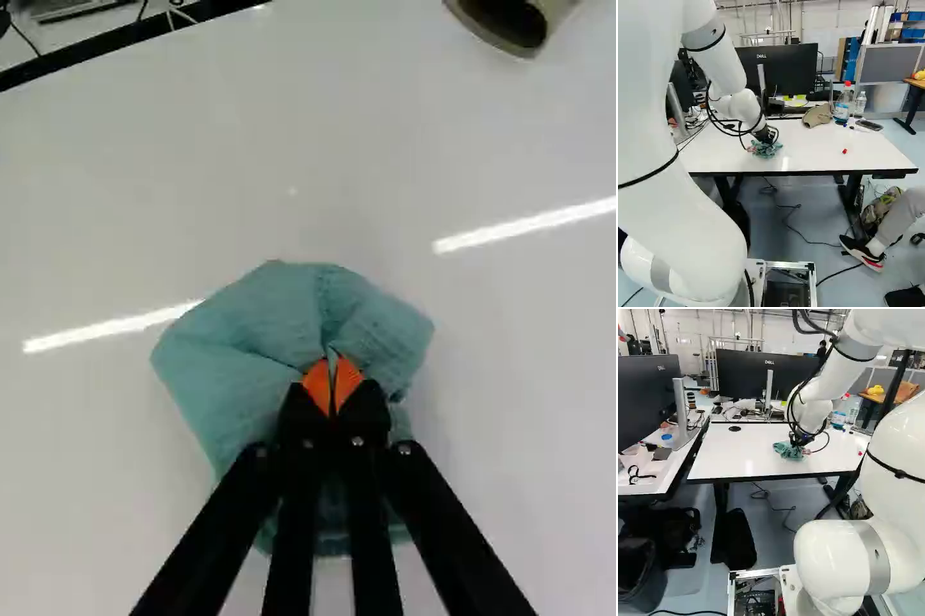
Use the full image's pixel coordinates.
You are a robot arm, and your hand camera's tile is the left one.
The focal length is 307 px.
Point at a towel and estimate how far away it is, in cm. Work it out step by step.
Pixel: (234, 367)
Edges: (165, 385), (432, 330)
Apparent size = √((432 - 165)² + (385 - 330)²) = 273 px
True size ≈ 16.3 cm
Depth = focal length · true size / apparent size = 307 · 16.3 / 273 = 18.3 cm
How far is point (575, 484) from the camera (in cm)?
17.9
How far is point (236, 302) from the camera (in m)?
0.188
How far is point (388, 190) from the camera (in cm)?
24.4
